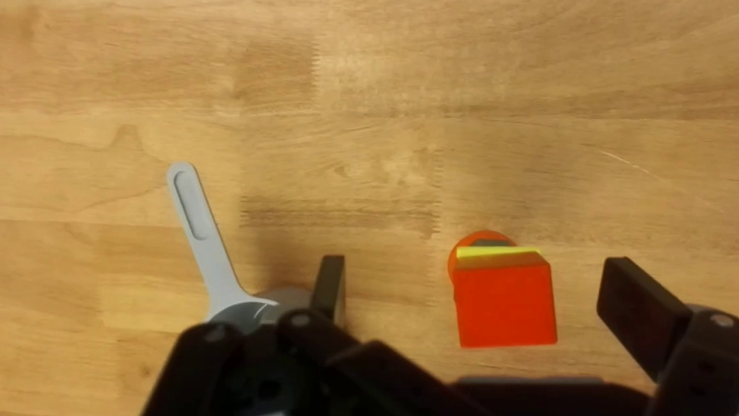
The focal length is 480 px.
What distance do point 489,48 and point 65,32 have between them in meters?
0.294

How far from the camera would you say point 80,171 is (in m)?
0.352

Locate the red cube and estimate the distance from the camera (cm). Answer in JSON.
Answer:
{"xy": [505, 307], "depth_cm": 16.0}

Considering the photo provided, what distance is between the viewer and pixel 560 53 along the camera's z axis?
11.06 inches

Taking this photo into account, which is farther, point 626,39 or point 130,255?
point 130,255

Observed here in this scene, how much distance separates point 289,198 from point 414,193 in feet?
0.276

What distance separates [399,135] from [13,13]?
11.57 inches

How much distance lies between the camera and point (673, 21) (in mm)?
267

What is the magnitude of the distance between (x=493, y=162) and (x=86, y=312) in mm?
315

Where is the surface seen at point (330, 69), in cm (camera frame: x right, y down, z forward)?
(-2.5, -8.9, 30.9)

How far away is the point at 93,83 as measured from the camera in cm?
34.4

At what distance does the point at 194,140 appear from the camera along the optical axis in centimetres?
33.2

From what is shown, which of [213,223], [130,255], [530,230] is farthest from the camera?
[130,255]

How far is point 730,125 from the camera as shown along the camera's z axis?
26.6 cm

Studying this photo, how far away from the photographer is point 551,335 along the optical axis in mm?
157

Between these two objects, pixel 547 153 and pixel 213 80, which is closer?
pixel 547 153

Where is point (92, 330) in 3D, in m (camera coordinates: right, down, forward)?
(-0.207, 0.092, 0.361)

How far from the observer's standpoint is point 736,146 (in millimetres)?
266
